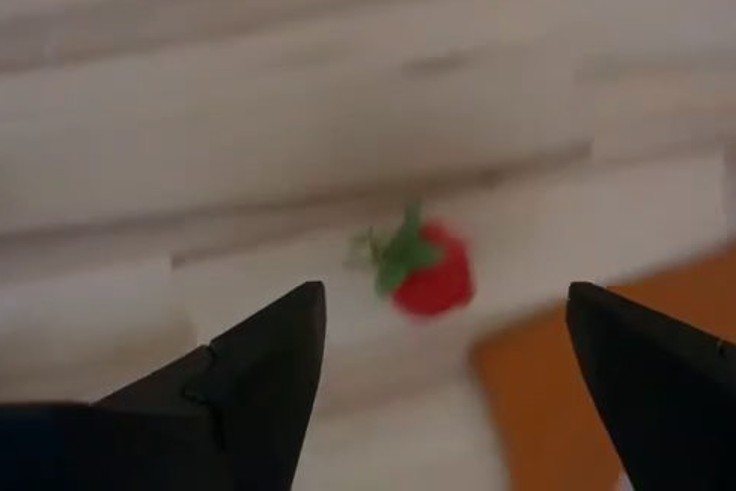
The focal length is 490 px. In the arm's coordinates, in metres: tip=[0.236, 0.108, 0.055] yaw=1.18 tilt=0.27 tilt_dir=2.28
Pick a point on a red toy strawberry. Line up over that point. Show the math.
Red toy strawberry: pixel (420, 259)
Where the gripper would land: (420, 270)
Error right in the image ≈ 0.000 m
Error up in the image ≈ 0.004 m
Image right, in the arm's axes = (cos(yaw), sin(yaw)) = (cos(1.18), sin(1.18)) = (0.381, 0.925)
Image up, in the arm's axes = (-sin(yaw), cos(yaw)) = (-0.925, 0.381)
Move = error right × image right + error up × image up = 0.000 × (0.381, 0.925) + 0.004 × (-0.925, 0.381) = (-0.004, 0.002) m
Target = tip + move = (0.236, 0.108) + (-0.004, 0.002) = (0.232, 0.110) m
Distance to move = √((-0.004)² + 0.002²) = 0.004 m
Already lined up (within 0.02 m)? 0.004 < 0.02, so yes
